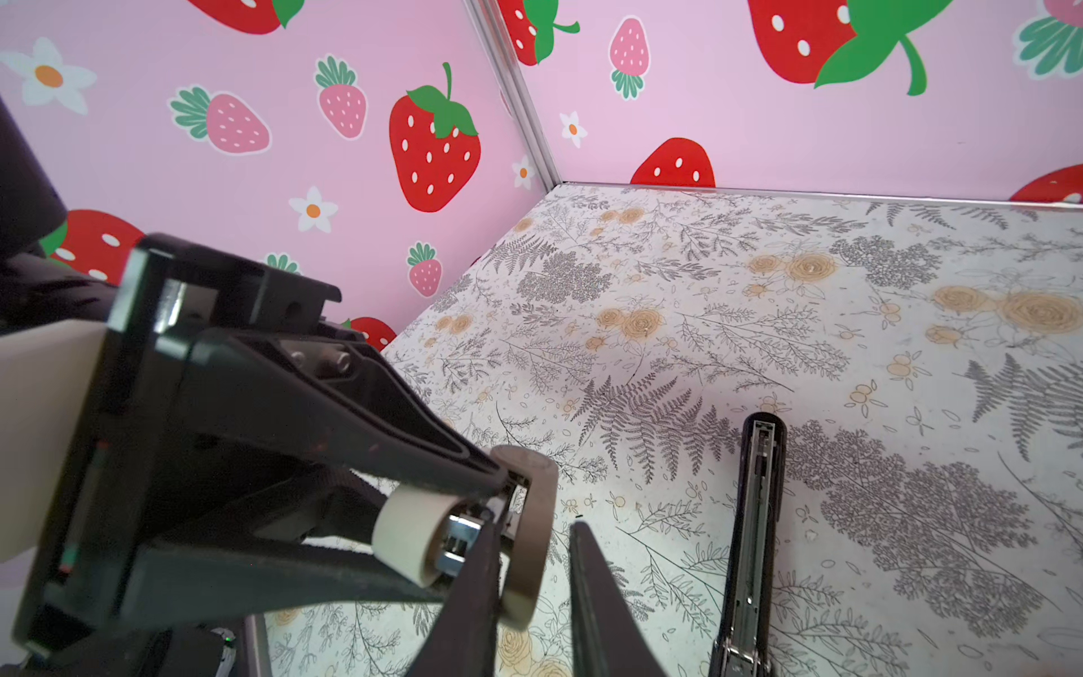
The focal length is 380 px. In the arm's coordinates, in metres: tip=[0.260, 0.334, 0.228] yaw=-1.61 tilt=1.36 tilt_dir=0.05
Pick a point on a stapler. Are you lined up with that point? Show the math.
Stapler: pixel (404, 534)
Spot straight below the gripper: (530, 545)
Gap right in the image ≈ -0.028 m
Gap up in the image ≈ 0.001 m
Image right, in the arm's axes = (cos(yaw), sin(yaw)) = (cos(-1.61), sin(-1.61)) = (-0.039, -0.999)
Image up, in the arm's axes = (-sin(yaw), cos(yaw)) = (0.999, -0.039)
Move = gap right * image right + gap up * image up = -0.028 * (-0.039, -0.999) + 0.001 * (0.999, -0.039) = (0.002, 0.028) m
Target = tip + move = (0.260, 0.334) + (0.002, 0.028) = (0.262, 0.362) m
Length of the move = sqrt(0.002^2 + 0.028^2) = 0.028 m
Lined up (within 0.02 m)? 0.028 >= 0.02, so no
